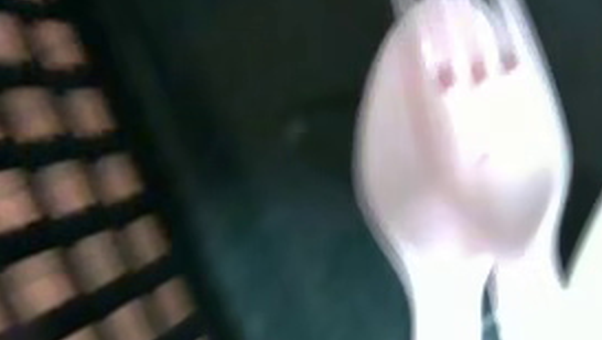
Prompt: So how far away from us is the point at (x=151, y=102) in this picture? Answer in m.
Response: 0.160 meters

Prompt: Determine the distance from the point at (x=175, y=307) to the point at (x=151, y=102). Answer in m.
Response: 0.045 meters

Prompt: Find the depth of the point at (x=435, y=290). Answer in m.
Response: 0.144 meters

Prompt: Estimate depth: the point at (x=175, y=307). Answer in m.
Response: 0.140 meters

